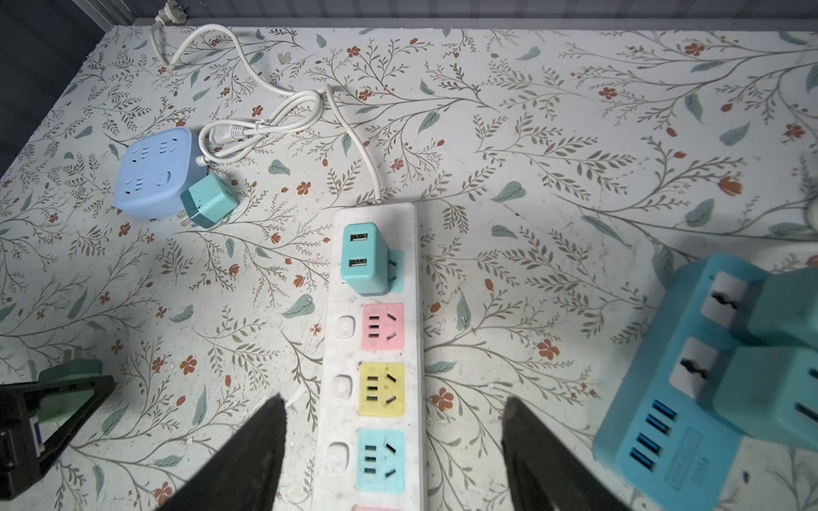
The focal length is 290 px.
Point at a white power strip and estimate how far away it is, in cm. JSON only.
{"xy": [370, 453], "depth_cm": 19.9}
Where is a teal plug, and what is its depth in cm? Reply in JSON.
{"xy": [208, 199], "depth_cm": 30.7}
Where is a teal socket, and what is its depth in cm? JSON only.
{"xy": [364, 251], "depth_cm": 19.9}
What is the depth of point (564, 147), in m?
0.278
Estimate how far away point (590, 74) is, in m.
0.299
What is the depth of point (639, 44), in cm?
29.9
